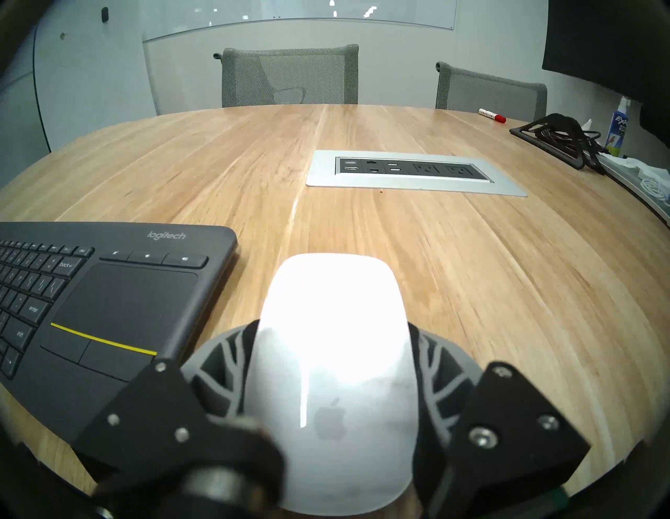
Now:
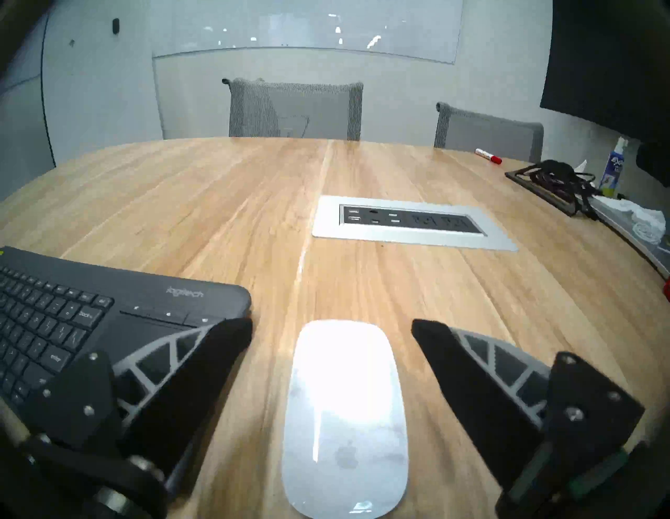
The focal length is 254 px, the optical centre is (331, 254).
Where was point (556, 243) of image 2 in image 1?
[565, 191]
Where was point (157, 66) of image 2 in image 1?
[148, 49]
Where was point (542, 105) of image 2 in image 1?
[545, 67]
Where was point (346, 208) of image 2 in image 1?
[342, 160]
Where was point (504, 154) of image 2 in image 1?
[508, 114]
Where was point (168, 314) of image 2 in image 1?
[146, 256]
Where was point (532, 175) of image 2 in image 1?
[537, 132]
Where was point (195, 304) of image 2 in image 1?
[176, 245]
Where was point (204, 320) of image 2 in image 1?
[184, 259]
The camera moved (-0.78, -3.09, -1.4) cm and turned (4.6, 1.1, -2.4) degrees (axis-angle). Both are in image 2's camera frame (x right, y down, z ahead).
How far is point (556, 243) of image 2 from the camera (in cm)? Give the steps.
Match in image 1: (565, 191)
Lens distortion: too large to triangulate
Depth: about 30.8 cm
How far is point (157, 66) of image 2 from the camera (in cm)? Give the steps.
Match in image 1: (148, 49)
Lens distortion: too large to triangulate
Depth: about 202.1 cm
